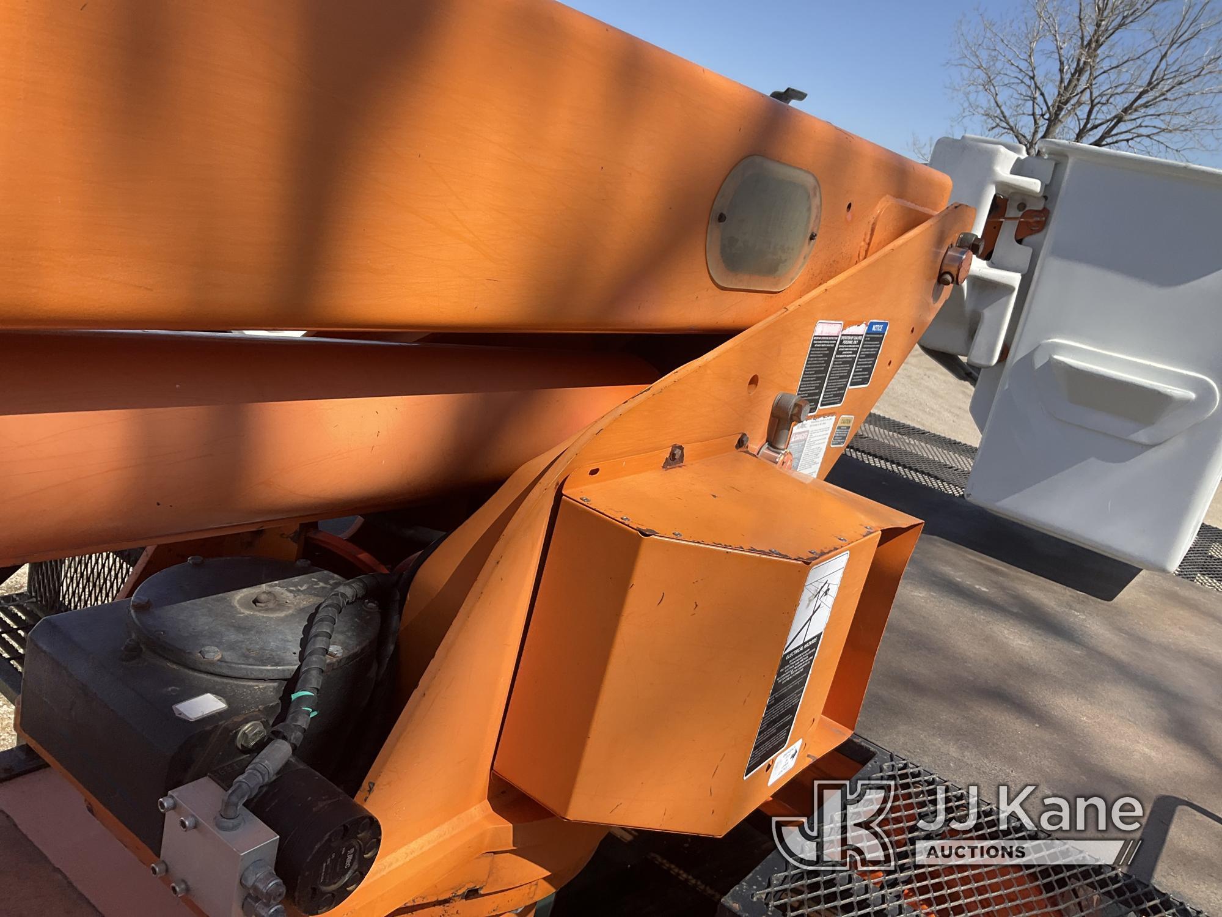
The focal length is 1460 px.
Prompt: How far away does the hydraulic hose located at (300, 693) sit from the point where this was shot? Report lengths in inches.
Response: 65.7

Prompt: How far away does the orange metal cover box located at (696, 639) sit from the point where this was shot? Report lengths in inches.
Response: 72.1

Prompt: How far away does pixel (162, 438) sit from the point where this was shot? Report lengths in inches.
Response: 62.2

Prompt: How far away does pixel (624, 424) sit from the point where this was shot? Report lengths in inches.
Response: 75.8

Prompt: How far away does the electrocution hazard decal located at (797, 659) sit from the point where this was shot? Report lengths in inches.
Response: 78.3

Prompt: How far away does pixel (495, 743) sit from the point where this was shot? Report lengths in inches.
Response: 73.6

